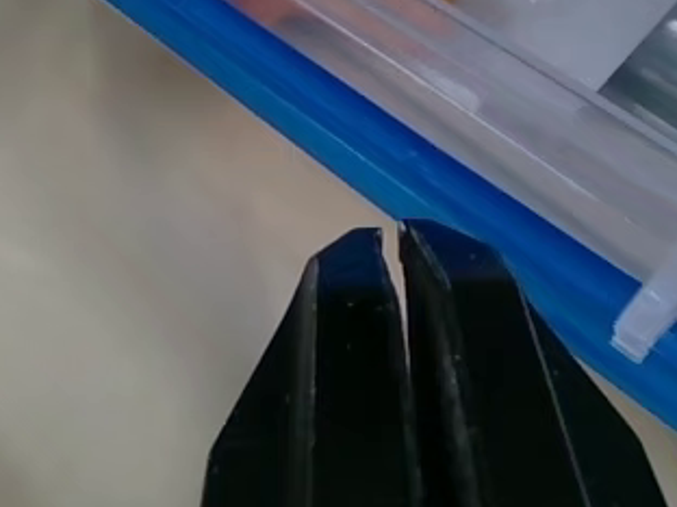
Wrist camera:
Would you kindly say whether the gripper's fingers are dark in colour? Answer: Yes, the gripper's fingers are dark, close to black.
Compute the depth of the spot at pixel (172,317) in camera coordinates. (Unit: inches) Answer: 7.8 in
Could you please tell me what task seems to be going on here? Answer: The gripper seems to be reaching toward the blue edge of a clear plastic container, perhaps to handle it.
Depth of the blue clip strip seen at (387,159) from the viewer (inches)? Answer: 5.0 in
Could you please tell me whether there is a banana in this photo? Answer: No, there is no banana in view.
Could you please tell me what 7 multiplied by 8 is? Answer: Seven multiplied by eight is 56.
